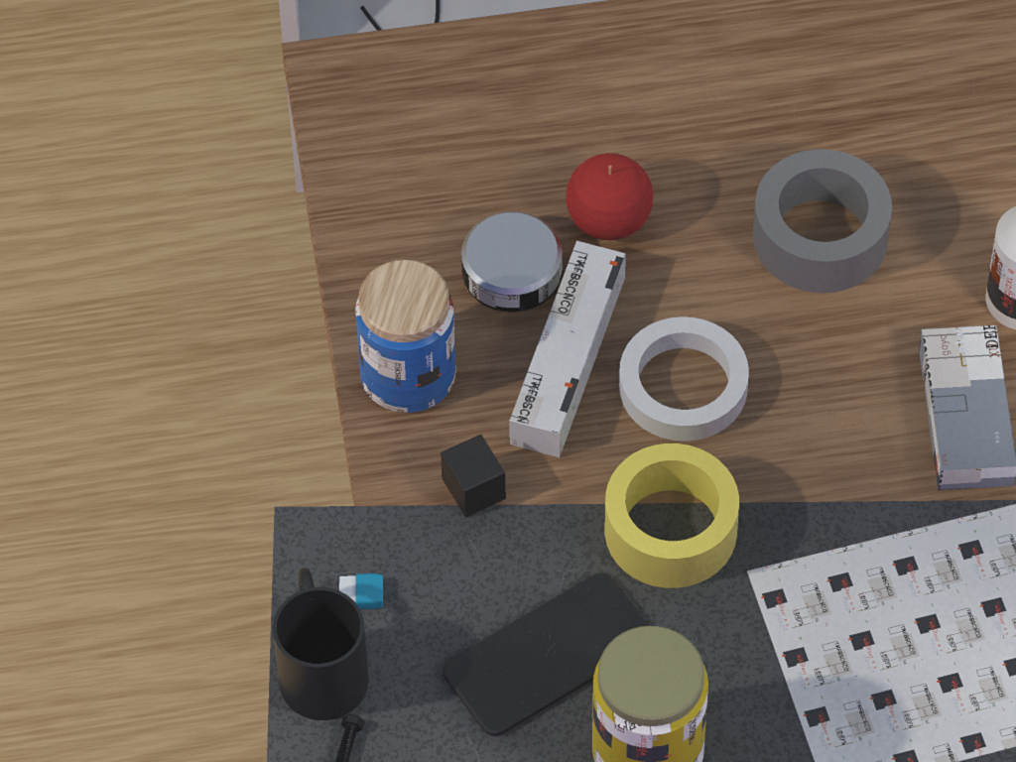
Q: To grasp the mug at pixel [320, 651], what opening width is needed?
A: 0.07 meters
Q: The roll of tape at pixel [826, 185] width?
A: 0.11 meters
Q: How wide does the hand have to open to take the can at pixel [511, 262]?
A: 0.08 meters
Q: If you measured the mug at pixel [320, 651] with a tape, what would you get along its longest side?
A: 0.11 meters
Q: How far is the mug at pixel [320, 651] from where the picture was taken?
A: 3.29 meters
